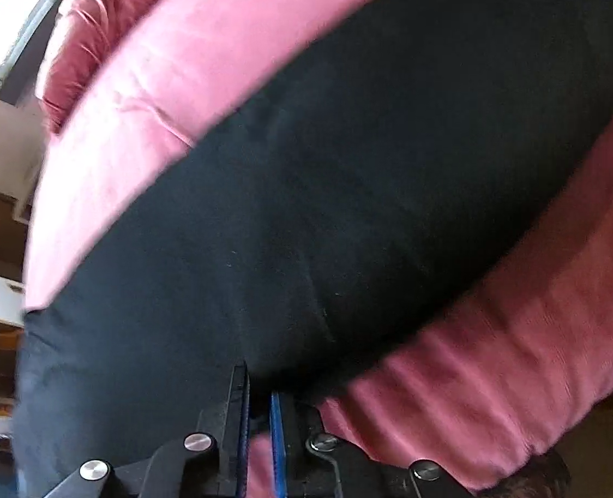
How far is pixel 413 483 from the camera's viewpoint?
0.177ft

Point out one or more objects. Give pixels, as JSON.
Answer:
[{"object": "pants", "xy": [368, 190]}]

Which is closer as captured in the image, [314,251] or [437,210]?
[437,210]

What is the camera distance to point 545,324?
0.09m

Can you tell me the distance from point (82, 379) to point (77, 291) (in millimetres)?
83

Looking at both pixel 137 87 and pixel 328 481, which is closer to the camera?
pixel 328 481

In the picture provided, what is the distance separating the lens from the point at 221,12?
0.34 metres

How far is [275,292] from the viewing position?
127 mm

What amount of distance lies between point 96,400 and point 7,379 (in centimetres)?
191.0

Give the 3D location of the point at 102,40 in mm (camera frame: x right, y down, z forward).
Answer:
(-615, -707, 788)

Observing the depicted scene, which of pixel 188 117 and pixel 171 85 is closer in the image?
pixel 188 117

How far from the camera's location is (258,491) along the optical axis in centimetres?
12.7

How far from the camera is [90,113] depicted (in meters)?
0.59

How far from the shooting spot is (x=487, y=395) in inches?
3.74

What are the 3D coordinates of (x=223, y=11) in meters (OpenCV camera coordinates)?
(-0.089, -0.304, 0.338)

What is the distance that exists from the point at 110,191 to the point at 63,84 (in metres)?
0.91

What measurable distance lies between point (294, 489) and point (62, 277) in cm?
43.5

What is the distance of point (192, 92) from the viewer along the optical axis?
28.0 cm
